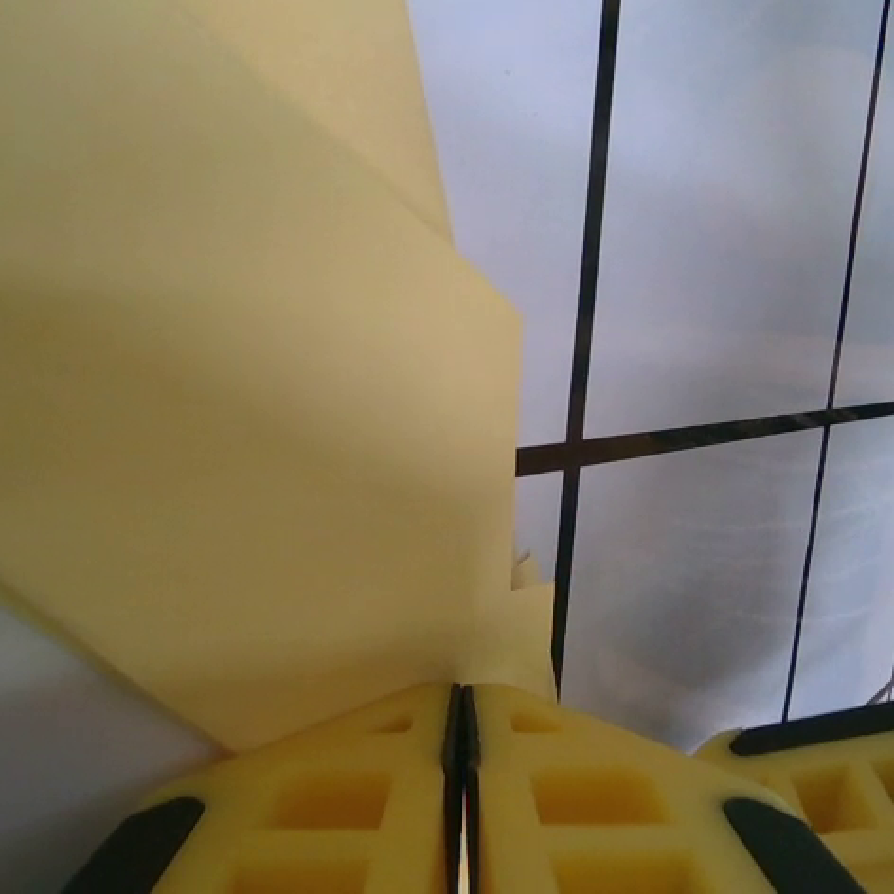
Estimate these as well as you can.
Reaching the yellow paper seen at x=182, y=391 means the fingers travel 24 millimeters to the left, 48 millimeters up and 10 millimeters back.
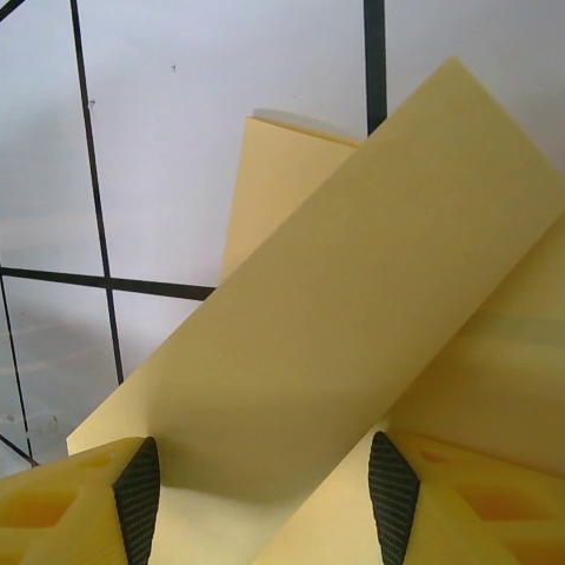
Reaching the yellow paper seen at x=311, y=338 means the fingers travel 7 millimeters to the right, 31 millimeters up and 3 millimeters back.
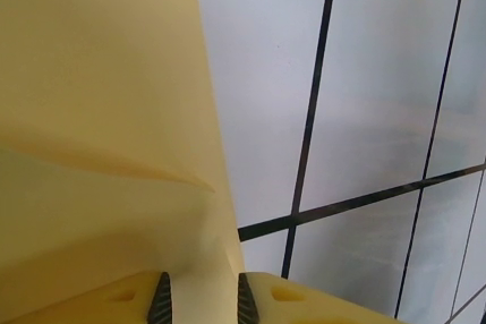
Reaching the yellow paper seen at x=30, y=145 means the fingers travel 27 millimeters to the left, 40 millimeters up and 9 millimeters back.
